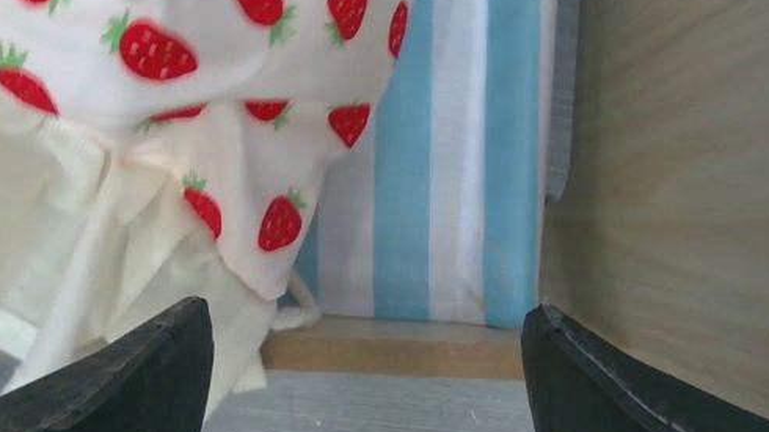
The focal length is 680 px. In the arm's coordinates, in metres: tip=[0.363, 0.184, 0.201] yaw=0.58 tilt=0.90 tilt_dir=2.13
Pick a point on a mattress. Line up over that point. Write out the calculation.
Mattress: at (422, 244)
Where the gripper would land: (362, 293)
Offset right in the picture ≈ 0.021 m
Offset up in the picture ≈ 0.017 m
Picture right, in the arm's axes = (cos(yaw), sin(yaw)) = (cos(0.58), sin(0.58)) = (0.836, 0.548)
Picture up, in the arm's axes = (-sin(yaw), cos(yaw)) = (-0.548, 0.836)
Move = offset right * picture right + offset up * picture up = 0.021 * (0.836, 0.548) + 0.017 * (-0.548, 0.836) = (0.008, 0.026) m
New position = tip + move = (0.363, 0.184) + (0.008, 0.026) = (0.371, 0.210) m
Length of the move = sqrt(0.008^2 + 0.026^2) = 0.027 m
Lined up before moving (within 0.02 m)? 0.027 >= 0.02, so no
